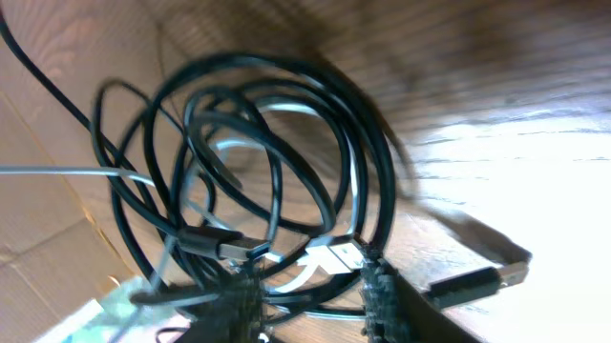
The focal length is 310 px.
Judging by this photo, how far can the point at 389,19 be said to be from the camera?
112mm

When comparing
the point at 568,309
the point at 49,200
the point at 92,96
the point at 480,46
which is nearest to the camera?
the point at 480,46

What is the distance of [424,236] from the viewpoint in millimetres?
152

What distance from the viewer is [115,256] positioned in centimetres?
83.5

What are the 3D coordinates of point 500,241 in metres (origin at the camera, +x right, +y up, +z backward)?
(0.082, -0.030, -0.128)

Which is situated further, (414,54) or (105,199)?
(105,199)

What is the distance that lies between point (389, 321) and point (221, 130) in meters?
0.167

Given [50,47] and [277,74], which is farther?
[50,47]

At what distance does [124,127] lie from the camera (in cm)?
33.1

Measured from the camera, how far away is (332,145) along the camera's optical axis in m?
0.160

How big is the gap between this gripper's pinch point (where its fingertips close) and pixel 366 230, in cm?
8.7

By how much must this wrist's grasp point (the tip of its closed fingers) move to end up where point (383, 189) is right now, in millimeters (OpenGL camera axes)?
(38, 26, -50)

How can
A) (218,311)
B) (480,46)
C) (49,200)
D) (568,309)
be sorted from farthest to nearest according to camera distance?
(49,200), (568,309), (480,46), (218,311)

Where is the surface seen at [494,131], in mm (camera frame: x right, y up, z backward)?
(68, 14, -109)

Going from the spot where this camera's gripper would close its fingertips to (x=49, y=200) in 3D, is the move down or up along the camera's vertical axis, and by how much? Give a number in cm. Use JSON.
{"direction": "down", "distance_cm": 3.8}

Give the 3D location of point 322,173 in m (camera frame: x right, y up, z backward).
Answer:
(0.011, -0.002, -0.175)

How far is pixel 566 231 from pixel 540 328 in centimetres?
5.7

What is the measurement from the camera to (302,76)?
14.6 centimetres

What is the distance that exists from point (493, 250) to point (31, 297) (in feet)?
3.118

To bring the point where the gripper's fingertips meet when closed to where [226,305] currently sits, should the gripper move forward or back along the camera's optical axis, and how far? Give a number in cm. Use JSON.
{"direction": "back", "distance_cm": 2.5}

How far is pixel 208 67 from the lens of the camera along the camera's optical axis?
0.596 ft

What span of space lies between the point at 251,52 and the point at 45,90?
0.469m

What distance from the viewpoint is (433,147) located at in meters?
0.126

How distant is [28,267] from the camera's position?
70.5cm

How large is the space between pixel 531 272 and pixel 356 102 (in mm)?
101

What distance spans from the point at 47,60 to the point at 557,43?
0.504 meters

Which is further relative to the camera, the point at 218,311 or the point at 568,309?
the point at 568,309
